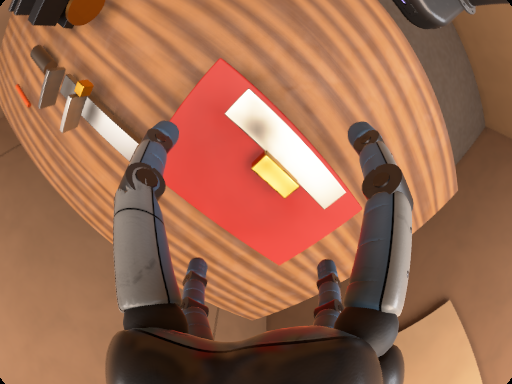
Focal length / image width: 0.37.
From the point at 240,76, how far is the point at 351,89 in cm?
19.6

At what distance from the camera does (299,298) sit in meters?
0.539

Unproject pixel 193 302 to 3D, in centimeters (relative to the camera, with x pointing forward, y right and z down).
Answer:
(11.4, -4.4, 7.8)

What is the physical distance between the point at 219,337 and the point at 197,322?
172.4 cm

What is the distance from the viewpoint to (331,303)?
0.360 ft

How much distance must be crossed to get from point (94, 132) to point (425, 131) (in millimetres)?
675

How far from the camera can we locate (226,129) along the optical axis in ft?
0.583

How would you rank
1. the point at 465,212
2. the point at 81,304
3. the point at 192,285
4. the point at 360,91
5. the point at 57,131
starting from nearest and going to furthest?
the point at 192,285 → the point at 360,91 → the point at 57,131 → the point at 81,304 → the point at 465,212

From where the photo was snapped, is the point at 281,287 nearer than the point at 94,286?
Yes

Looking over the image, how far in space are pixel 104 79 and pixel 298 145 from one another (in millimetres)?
366

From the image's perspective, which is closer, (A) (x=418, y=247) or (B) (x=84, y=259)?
(B) (x=84, y=259)

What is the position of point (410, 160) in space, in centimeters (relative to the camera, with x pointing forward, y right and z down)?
(29.5, 31.4, -6.4)

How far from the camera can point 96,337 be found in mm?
636

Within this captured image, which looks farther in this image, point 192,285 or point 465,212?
point 465,212

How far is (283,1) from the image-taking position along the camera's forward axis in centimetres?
17.8

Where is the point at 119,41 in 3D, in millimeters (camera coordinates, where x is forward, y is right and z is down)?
(197, -239, -264)

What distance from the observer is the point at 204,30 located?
0.205 metres

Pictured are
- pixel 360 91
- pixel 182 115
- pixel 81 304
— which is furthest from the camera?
pixel 81 304

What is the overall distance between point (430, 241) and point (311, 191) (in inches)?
62.71

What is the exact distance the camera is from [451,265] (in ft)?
2.498

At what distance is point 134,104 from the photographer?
261 millimetres

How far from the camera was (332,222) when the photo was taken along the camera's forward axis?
0.232 m

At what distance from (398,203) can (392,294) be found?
0.029m
